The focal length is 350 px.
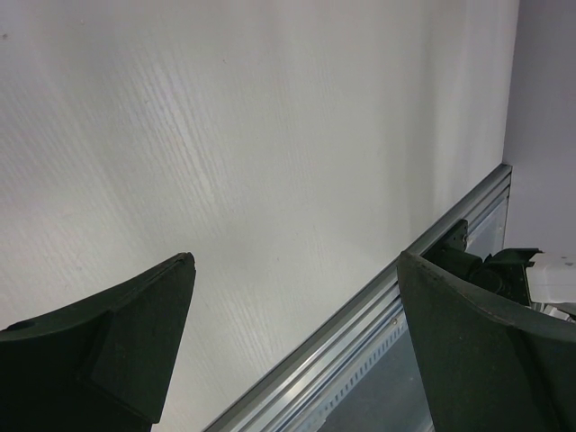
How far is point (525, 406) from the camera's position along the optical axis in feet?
0.219

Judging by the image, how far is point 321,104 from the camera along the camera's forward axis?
33.3cm

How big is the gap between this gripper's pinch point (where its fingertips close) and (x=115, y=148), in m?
0.151

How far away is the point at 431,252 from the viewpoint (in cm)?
56.3

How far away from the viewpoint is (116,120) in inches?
8.67

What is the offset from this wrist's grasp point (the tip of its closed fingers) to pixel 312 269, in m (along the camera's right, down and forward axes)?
(0.021, 0.040, 0.242)

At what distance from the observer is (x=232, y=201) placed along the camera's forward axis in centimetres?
29.6

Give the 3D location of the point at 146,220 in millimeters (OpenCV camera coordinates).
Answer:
(-105, 2, 250)

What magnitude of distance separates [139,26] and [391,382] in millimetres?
631

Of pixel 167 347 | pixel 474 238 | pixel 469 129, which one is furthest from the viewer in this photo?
pixel 474 238

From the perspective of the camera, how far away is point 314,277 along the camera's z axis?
39.6 cm

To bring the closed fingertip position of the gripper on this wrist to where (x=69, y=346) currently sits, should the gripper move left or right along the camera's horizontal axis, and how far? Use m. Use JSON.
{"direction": "left", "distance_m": 0.045}

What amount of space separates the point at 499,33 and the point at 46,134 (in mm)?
627

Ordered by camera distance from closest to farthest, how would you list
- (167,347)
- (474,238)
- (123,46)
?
1. (167,347)
2. (123,46)
3. (474,238)

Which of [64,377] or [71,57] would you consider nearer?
[64,377]

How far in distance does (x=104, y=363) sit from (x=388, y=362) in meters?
0.583

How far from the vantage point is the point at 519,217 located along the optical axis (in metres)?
0.781

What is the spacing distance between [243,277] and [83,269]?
0.443 feet

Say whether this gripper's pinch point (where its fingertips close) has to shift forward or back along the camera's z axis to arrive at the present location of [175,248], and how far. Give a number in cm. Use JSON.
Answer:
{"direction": "forward", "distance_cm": 12.3}

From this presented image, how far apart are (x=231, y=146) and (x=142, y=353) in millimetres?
204

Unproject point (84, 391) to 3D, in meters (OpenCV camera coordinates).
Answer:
(-0.044, 0.037, 0.073)

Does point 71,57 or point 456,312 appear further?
point 71,57

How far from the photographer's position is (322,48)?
315 mm

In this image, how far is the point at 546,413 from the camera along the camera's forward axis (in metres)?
0.063

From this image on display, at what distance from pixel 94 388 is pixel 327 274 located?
13.58 inches

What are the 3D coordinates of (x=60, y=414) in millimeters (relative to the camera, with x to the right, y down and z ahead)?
(-46, 39, 69)
